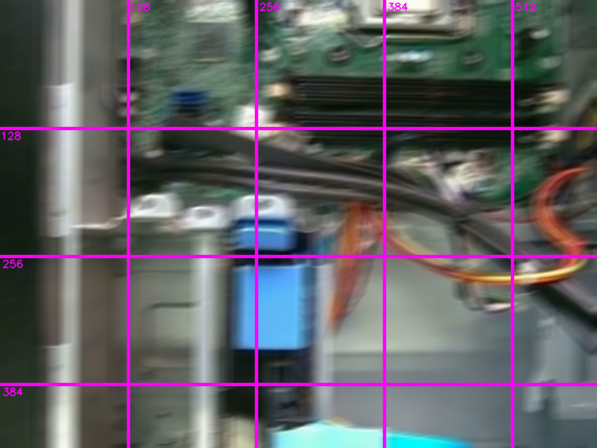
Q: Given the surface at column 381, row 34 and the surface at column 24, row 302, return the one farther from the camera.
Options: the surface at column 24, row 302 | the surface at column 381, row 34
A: the surface at column 381, row 34
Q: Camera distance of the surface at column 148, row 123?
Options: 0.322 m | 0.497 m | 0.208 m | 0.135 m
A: 0.322 m
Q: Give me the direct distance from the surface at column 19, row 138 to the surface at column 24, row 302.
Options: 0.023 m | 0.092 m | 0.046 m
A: 0.046 m
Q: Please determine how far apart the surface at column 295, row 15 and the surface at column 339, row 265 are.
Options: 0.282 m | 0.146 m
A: 0.146 m
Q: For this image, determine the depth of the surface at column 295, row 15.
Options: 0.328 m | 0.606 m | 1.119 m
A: 0.328 m
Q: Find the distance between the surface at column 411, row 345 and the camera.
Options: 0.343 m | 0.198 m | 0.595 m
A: 0.343 m
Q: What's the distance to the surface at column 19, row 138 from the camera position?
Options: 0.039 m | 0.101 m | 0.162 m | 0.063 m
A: 0.162 m
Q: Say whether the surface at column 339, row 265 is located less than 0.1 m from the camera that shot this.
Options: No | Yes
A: No
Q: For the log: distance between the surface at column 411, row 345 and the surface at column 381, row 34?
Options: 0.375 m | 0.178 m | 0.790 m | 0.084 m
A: 0.178 m
